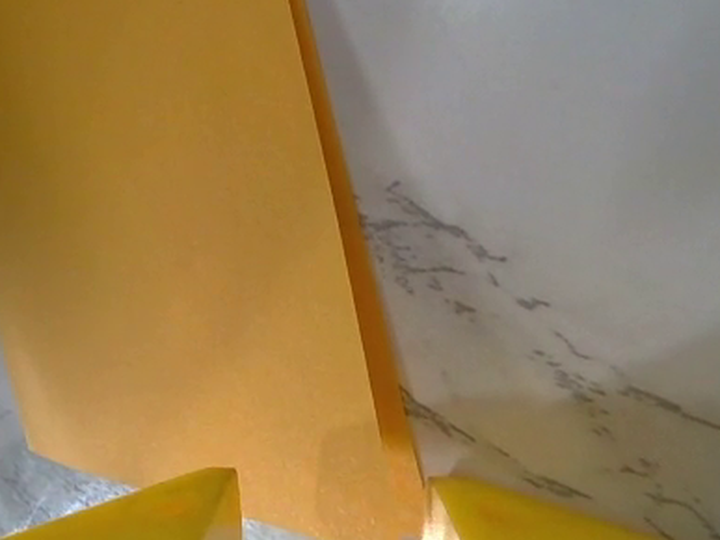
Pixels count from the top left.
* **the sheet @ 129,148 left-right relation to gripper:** left
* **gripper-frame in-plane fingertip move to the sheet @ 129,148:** left by 3.0 cm; up by 3.7 cm
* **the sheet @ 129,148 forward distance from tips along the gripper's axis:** 3.2 cm
